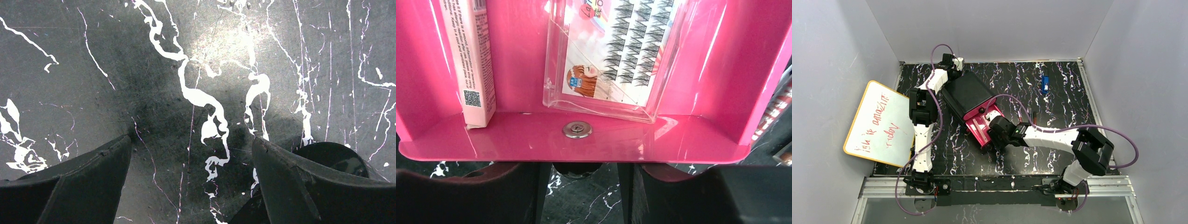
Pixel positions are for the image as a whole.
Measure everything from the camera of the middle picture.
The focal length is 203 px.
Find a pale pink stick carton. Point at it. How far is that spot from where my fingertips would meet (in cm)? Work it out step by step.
Where the fingertips would meet: at (583, 138), depth ≈ 14.9 cm
Pale pink stick carton: at (471, 61), depth ≈ 8.6 cm
Ahead = object depth - fingertip depth = 8.6 - 14.9 = -6.3 cm
Right of the fingertips ≈ -4.5 cm
Down from the fingertips ≈ -4.0 cm
Total distance = sqrt(ahead^2 + right^2 + down^2) = sqrt((-6.3)^2 + (-4.5)^2 + (-4.0)^2) = 8.7 cm
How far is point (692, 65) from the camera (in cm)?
11.0
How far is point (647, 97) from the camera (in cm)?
11.1
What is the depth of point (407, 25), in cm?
9.2
